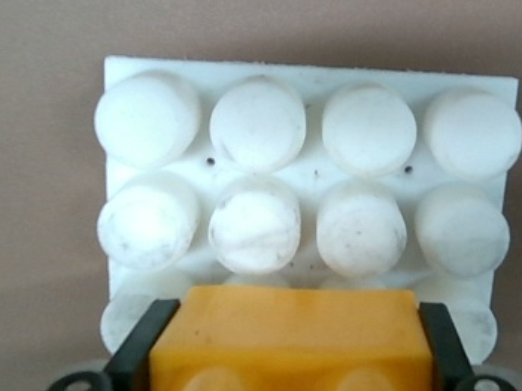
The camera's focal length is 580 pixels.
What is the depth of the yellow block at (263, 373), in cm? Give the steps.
Physical span ≈ 6.0 cm
Endpoints: (151, 373), (430, 373)
Apparent span = 430 − 151 = 279 px
Distance = focal length × physical span ÷ apparent span = 580 × 6.0 ÷ 279 = 12.5 cm
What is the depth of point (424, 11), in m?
0.182
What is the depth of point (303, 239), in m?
0.184
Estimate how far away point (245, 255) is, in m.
0.174
